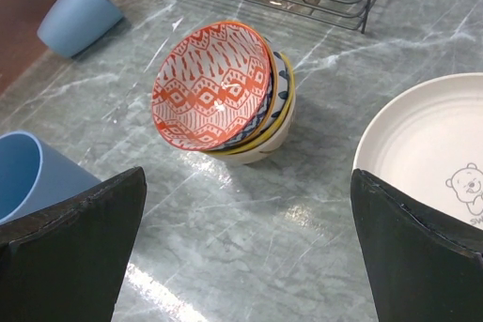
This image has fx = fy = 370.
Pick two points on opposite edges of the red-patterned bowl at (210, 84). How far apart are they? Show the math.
Real span ≈ 11.8 cm
Edge pixels: (161, 135), (259, 36)
Span in the image = √((259 − 161)² + (135 − 36)²) = 139 px
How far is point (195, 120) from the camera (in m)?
0.35
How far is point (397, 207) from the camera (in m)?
0.10
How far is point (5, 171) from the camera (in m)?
0.35
